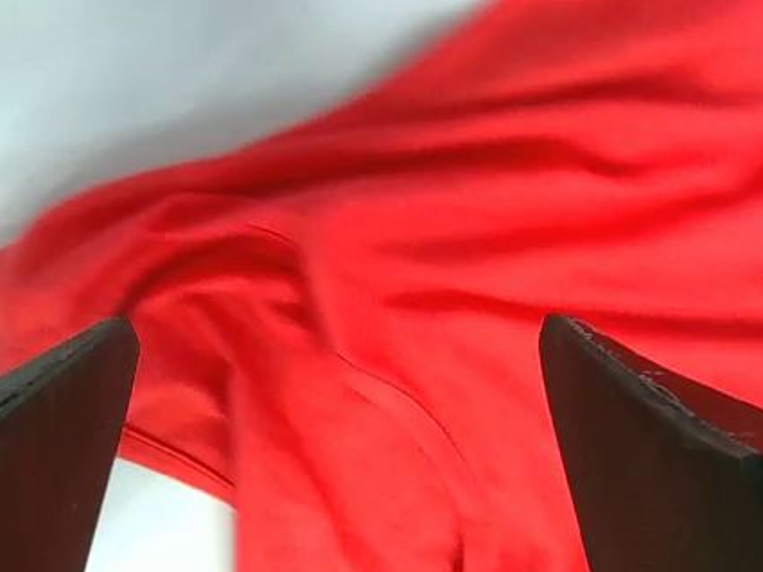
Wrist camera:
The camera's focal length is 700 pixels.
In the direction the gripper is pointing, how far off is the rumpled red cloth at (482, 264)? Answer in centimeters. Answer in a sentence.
Projected onto the approach axis, the distance from the fingertips to the rumpled red cloth at (482, 264) comes to 5.9 cm.

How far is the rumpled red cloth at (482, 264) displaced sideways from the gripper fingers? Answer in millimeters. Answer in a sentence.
The sideways correction needed to align the end effector with the rumpled red cloth at (482, 264) is 47 mm to the right.

